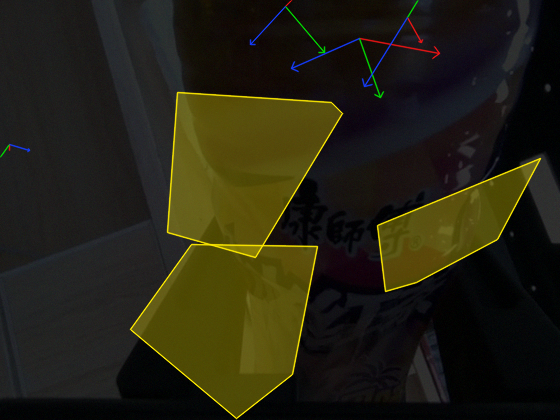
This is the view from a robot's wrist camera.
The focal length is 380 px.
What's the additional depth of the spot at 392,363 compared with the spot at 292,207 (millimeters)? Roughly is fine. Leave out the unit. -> 29
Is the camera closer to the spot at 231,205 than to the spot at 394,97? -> No
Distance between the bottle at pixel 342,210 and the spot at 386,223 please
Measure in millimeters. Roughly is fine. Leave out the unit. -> 9
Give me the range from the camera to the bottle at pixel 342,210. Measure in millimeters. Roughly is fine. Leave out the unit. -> 67
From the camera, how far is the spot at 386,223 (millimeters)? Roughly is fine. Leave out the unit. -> 68
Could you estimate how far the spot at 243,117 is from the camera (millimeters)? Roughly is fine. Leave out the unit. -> 62
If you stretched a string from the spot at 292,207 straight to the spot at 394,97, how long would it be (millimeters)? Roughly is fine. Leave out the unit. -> 26
